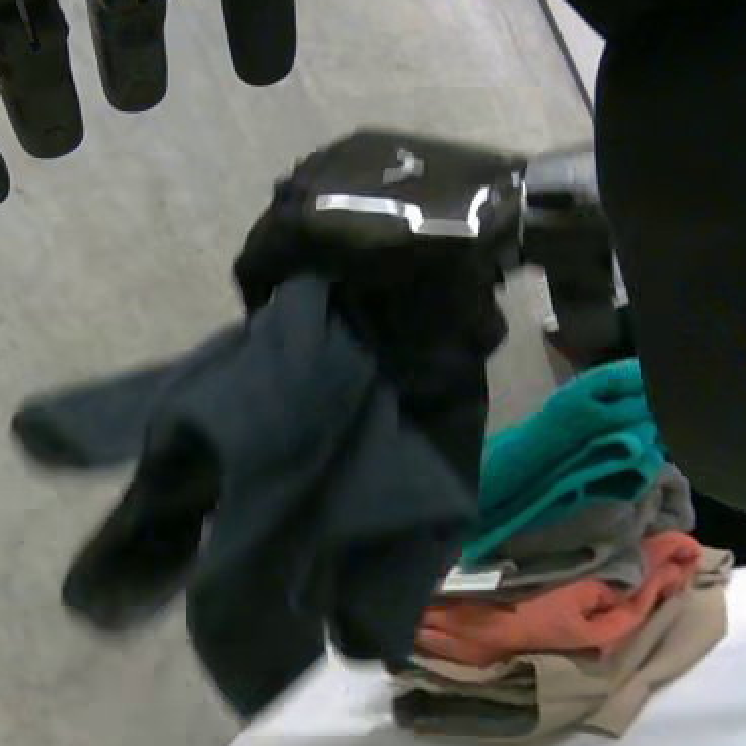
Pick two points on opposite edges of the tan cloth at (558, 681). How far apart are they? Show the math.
Physical span ≈ 24.1 cm
Opposite edges: (424, 731), (724, 620)
Span in pixels = √((724 − 424)² + (731 − 620)²) = 320 px
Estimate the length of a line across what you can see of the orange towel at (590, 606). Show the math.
Physical span ≈ 20.8 cm
Opposite edges: (432, 656), (693, 574)
Span in pixels = √((693 − 432)² + (656 − 574)²) = 274 px
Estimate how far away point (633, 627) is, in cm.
54.9
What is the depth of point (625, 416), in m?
0.50
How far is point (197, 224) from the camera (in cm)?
101.2
